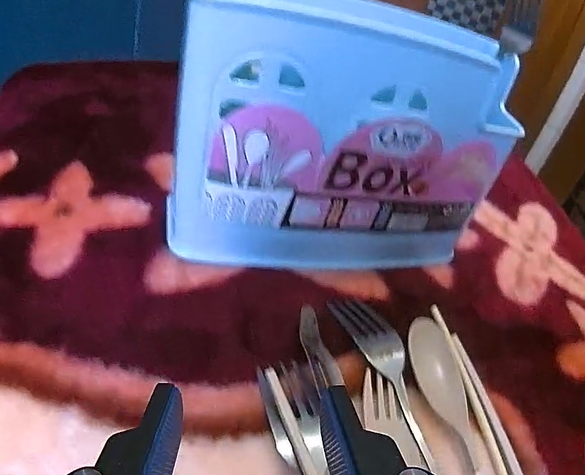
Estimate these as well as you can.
The scene depth at point (66, 342) is seventeen centimetres.
From the look of it, point (42, 416) is fourteen centimetres from the camera.
The difference in camera distance, point (10, 34) minus point (221, 321), is thirty-three centimetres.
Point (66, 342) lies at a distance from point (19, 309) of about three centimetres.
Of point (337, 453) and point (392, 206), the camera is closer to point (337, 453).
The image puts point (19, 309) at a depth of eighteen centimetres.
The distance separating point (10, 34) and point (221, 321) is roughly sixty-four centimetres.
